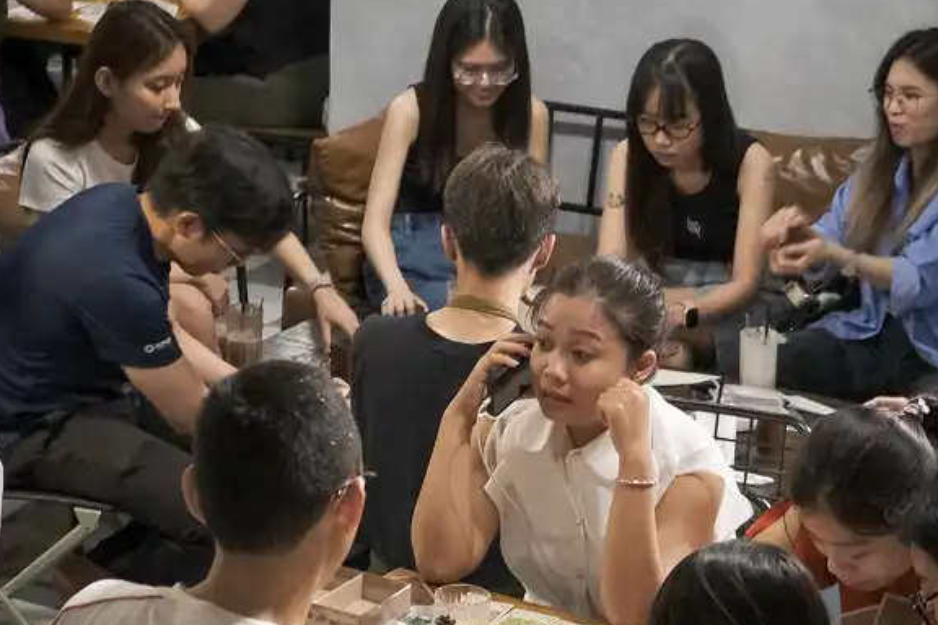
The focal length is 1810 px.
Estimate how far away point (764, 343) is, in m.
4.328
